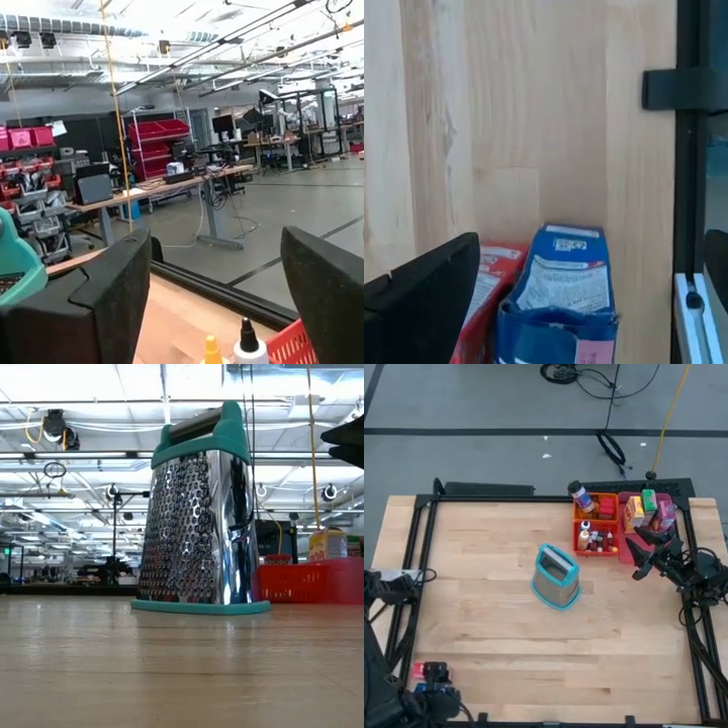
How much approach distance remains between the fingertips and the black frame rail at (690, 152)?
~111 mm
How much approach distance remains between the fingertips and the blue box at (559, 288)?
~16 mm
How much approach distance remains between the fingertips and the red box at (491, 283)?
~44 mm
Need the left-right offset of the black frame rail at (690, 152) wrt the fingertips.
Right: 74 mm
